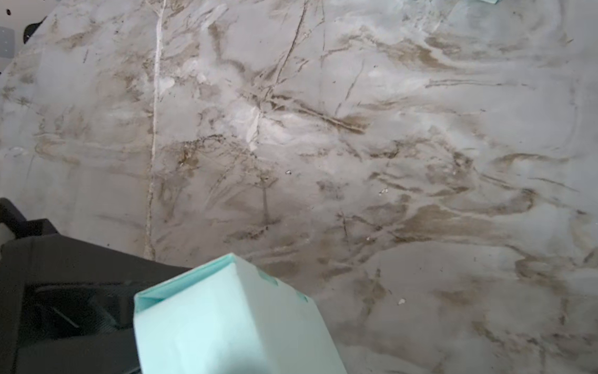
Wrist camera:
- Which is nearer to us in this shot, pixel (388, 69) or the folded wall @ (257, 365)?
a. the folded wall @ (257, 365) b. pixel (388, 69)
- a
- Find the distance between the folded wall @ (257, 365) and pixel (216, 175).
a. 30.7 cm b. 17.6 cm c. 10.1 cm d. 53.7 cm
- b
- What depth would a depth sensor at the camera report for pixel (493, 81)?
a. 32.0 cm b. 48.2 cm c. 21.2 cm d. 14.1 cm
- c
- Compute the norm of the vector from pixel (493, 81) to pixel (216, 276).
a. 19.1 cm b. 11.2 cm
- a
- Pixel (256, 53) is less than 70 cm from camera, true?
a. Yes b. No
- a
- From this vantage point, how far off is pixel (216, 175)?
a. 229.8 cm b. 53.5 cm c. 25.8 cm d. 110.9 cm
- c
